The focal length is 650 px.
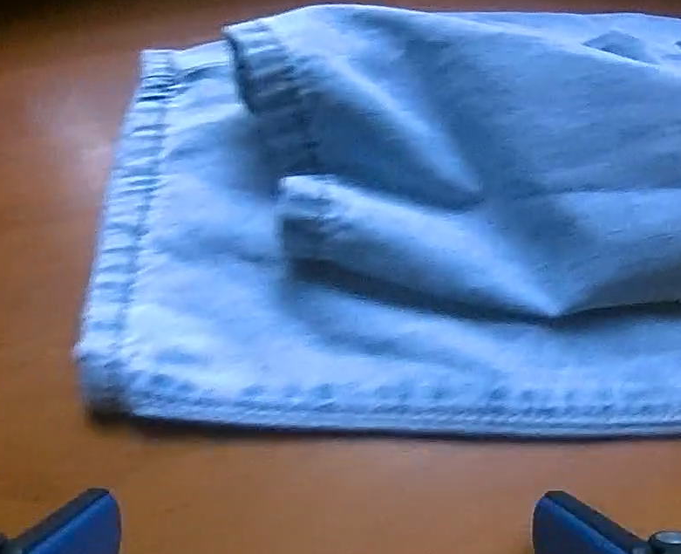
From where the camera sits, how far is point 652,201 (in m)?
0.166

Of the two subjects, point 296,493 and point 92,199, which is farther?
point 92,199

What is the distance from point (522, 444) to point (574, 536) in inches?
2.02

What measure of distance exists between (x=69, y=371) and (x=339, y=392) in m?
0.081

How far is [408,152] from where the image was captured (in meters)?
0.182

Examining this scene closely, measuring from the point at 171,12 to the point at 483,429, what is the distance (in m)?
0.231

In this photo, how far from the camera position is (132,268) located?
191 mm

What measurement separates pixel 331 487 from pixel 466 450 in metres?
0.036

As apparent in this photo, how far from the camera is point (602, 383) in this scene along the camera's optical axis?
16.3 centimetres

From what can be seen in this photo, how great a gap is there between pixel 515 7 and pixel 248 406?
20.8 cm

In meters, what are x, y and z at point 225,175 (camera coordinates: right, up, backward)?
(-0.037, 0.033, -0.206)

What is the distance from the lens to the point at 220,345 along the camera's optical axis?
176 mm

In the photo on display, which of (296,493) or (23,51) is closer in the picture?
(296,493)

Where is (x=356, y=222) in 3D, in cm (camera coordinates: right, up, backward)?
(0.4, 1.5, -17.5)

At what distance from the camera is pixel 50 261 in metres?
0.203

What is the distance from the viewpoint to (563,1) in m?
0.266

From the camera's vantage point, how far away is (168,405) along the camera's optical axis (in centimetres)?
16.7

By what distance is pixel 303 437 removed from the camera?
16.5 cm

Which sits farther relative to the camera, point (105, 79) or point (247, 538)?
point (105, 79)

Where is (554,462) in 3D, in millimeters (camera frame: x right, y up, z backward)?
(55, -47, -156)
